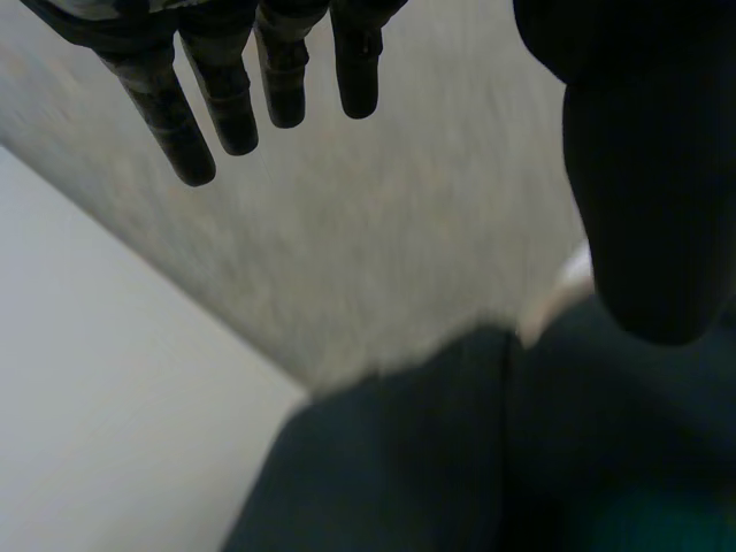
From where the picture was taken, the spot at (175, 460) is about 15.8 in away.
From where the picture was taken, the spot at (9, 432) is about 14.2 in away.
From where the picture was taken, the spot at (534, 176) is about 21.1 in away.
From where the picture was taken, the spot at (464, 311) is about 21.7 in away.
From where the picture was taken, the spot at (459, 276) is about 21.5 in away.
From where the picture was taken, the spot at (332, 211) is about 20.6 in away.
